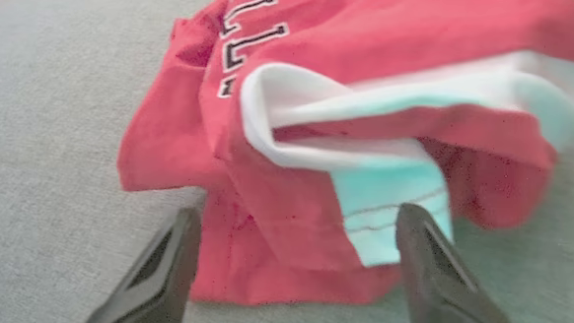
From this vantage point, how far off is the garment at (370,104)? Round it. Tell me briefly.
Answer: About 13 centimetres from the camera.
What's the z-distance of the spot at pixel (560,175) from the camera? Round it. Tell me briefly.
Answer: 19 centimetres.
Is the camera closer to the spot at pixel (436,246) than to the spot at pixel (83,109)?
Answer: yes
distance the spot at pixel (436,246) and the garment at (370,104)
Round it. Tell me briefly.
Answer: They're about 5 centimetres apart.
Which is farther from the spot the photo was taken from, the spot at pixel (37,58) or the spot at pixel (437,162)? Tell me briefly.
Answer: I think the spot at pixel (37,58).
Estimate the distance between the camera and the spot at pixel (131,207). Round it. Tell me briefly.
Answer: About 24 centimetres.
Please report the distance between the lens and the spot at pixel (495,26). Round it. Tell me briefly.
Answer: I'd say 14 centimetres.
